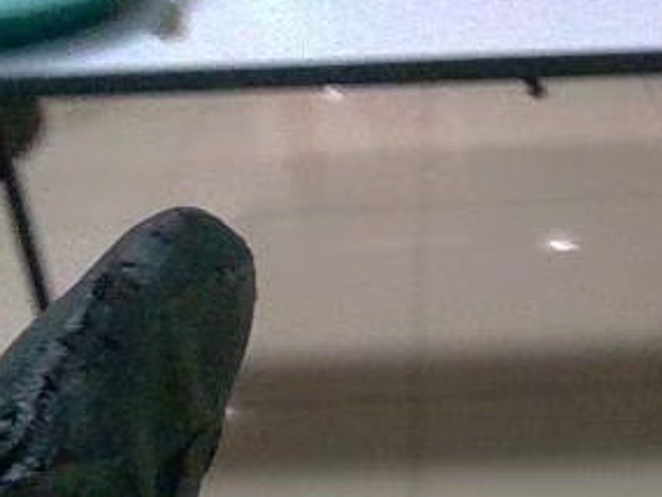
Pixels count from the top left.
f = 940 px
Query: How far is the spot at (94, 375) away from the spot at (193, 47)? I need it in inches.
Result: Close to 21.2 in.
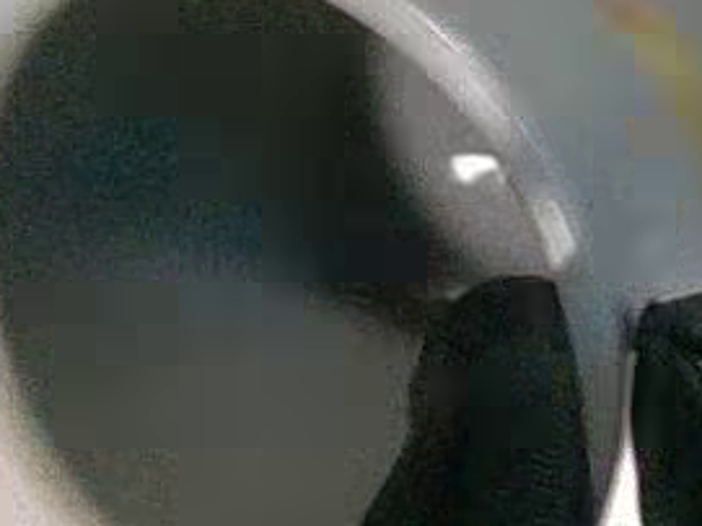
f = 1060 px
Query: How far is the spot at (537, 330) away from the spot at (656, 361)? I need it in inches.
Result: Close to 0.4 in.
